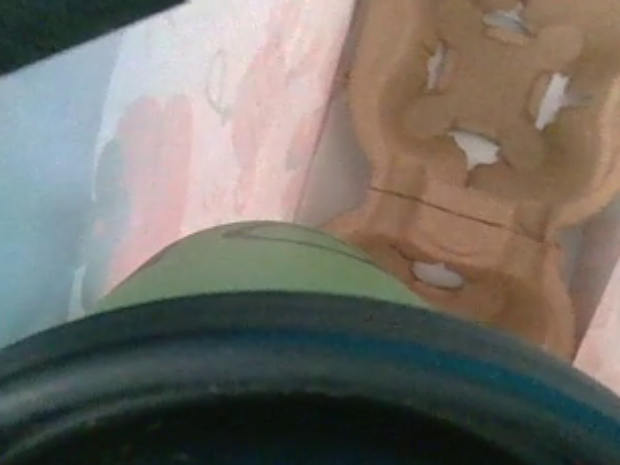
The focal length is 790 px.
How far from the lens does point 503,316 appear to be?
0.284 metres

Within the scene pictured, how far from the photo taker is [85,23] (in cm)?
7.3

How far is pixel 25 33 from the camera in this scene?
2.73 inches

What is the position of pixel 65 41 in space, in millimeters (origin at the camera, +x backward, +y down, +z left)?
(-73, -18, 23)

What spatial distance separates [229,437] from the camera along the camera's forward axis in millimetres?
52

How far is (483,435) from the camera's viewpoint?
0.055m

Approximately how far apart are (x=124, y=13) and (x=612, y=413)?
5.5 cm

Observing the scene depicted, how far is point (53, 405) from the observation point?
0.051 metres

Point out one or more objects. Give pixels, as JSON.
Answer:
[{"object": "brown moulded cup carrier", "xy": [513, 98]}]

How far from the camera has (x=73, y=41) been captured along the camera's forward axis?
74mm

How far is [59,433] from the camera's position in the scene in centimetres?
5.3

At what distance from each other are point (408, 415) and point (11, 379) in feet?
0.089

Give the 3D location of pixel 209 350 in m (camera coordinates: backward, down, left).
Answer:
(-0.052, 0.008, 0.007)
